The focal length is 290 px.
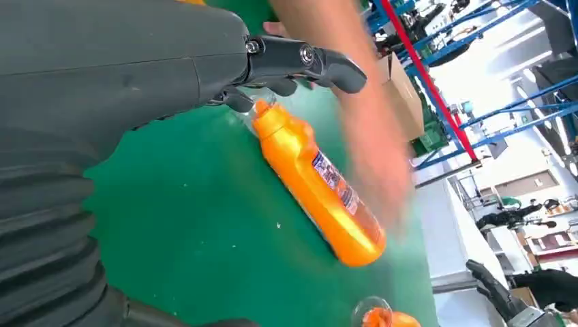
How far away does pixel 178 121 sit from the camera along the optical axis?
0.328 metres

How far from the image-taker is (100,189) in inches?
9.16

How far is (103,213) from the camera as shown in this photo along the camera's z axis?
22.7 cm

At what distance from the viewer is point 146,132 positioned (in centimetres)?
29.0

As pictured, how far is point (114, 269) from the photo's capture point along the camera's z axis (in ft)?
0.709

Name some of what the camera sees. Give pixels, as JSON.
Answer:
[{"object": "bottle", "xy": [317, 184]}]

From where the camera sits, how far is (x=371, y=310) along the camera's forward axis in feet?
1.487
